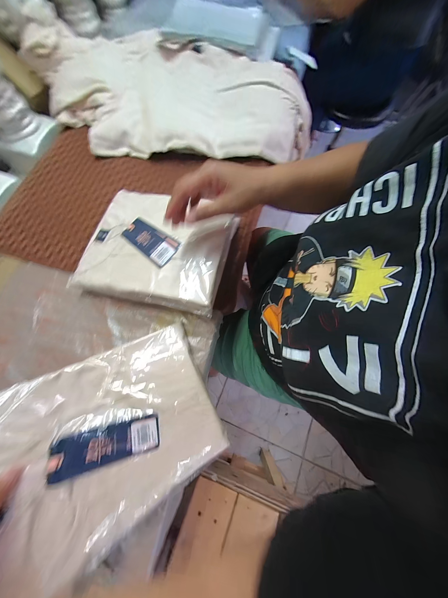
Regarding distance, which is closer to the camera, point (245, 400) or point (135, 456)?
point (135, 456)

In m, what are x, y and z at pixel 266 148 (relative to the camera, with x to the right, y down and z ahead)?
(0.098, -0.347, 0.441)

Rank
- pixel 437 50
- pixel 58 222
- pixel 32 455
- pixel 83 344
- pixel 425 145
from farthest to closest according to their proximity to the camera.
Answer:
pixel 437 50 > pixel 58 222 > pixel 83 344 > pixel 32 455 > pixel 425 145

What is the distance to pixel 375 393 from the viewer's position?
138mm

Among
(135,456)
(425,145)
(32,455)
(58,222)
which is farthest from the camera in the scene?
(58,222)

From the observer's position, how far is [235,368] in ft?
1.548

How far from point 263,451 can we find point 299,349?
0.880 m

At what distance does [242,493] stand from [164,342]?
42.7 centimetres

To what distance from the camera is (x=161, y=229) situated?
32.8cm

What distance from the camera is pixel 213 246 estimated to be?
0.999ft

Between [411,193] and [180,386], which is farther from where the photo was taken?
[180,386]

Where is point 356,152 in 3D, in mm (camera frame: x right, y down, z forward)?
(187, -207, 270)

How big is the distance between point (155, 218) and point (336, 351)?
34.1 centimetres

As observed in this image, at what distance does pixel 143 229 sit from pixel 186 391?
0.280m

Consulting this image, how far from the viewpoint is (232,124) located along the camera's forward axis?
44.4 cm

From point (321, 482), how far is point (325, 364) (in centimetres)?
95.5

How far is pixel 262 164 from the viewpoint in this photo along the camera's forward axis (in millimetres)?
456

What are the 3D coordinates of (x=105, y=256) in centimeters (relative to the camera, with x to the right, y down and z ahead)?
(-20.7, -7.4, 33.3)

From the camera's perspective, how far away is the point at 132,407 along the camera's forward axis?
0.873 ft

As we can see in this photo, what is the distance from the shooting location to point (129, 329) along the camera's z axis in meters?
0.339

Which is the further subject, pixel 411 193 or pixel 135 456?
pixel 135 456

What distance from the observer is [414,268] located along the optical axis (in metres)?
0.153

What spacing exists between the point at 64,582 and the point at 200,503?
1.065ft
